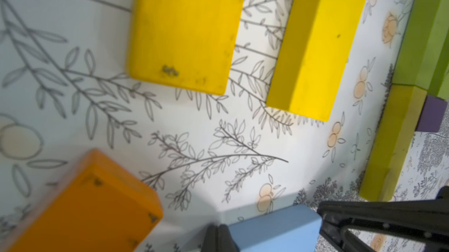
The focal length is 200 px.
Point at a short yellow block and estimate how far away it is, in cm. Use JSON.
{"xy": [406, 99], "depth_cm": 14.5}
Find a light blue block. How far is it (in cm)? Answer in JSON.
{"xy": [275, 239], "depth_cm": 9.7}
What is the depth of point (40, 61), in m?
0.052
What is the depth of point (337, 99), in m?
0.123
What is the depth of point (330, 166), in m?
0.136
